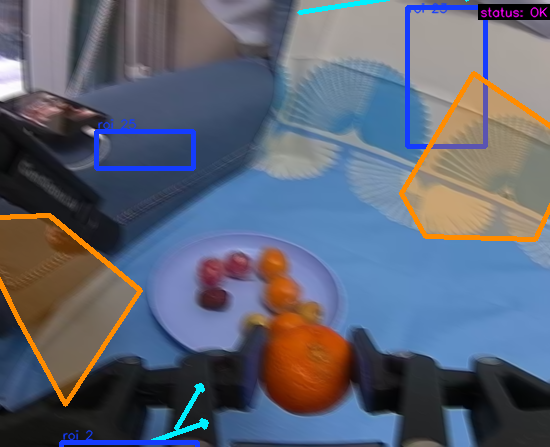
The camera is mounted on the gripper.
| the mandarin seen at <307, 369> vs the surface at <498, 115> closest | mandarin seen at <307, 369> |
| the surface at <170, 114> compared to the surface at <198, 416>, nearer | surface at <198, 416> |
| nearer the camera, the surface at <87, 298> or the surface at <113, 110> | surface at <87, 298> |
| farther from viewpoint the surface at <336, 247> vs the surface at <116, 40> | surface at <116, 40> |
